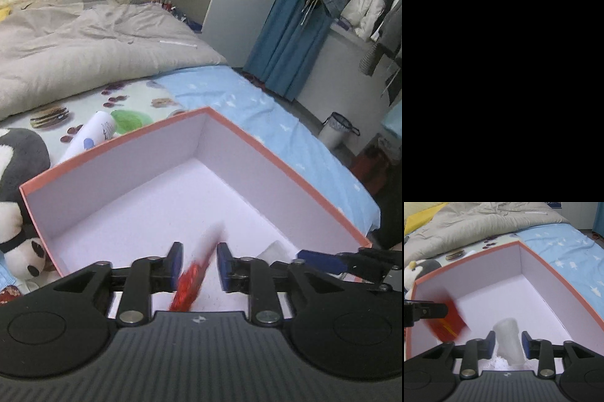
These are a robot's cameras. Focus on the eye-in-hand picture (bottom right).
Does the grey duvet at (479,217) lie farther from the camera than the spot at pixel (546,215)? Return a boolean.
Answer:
False
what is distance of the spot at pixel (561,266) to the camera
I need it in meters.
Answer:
0.421
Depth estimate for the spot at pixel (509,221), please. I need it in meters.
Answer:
0.587
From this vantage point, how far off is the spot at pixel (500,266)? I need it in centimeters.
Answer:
37.2
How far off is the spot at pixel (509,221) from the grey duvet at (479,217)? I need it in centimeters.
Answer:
15.3
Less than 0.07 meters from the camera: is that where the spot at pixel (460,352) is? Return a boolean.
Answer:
False
